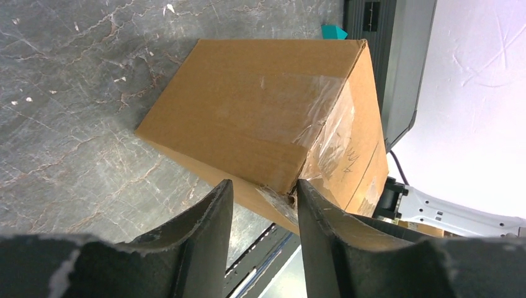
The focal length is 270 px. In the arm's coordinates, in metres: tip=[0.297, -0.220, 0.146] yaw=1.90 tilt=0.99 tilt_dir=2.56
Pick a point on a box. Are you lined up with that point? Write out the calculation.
Box: at (262, 118)
Spot straight below the gripper: (261, 182)
Offset right in the picture ≈ 0.026 m
Offset up in the picture ≈ 0.029 m
Picture right, in the arm's axes = (cos(yaw), sin(yaw)) = (cos(1.90), sin(1.90)) = (-0.323, 0.946)
Picture up, in the arm's axes = (-sin(yaw), cos(yaw)) = (-0.946, -0.323)
Move = offset right × picture right + offset up × picture up = 0.026 × (-0.323, 0.946) + 0.029 × (-0.946, -0.323) = (-0.036, 0.015) m
Target = tip + move = (0.297, -0.220) + (-0.036, 0.015) = (0.261, -0.205) m
Distance to move = √((-0.036)² + 0.015²) = 0.039 m
Lined up (within 0.02 m)? 0.039 ≥ 0.02, so no
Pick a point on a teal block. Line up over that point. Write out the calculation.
Teal block: at (333, 32)
Spot straight below the gripper: (261, 182)
Offset right in the picture ≈ 0.309 m
Offset up in the picture ≈ 0.098 m
Picture right, in the arm's axes = (cos(yaw), sin(yaw)) = (cos(1.90), sin(1.90)) = (-0.323, 0.946)
Picture up, in the arm's axes = (-sin(yaw), cos(yaw)) = (-0.946, -0.323)
Move = offset right × picture right + offset up × picture up = 0.309 × (-0.323, 0.946) + 0.098 × (-0.946, -0.323) = (-0.193, 0.261) m
Target = tip + move = (0.297, -0.220) + (-0.193, 0.261) = (0.104, 0.041) m
Distance to move = √((-0.193)² + 0.261²) = 0.325 m
Lined up already (within 0.02 m)? 0.325 ≥ 0.02, so no
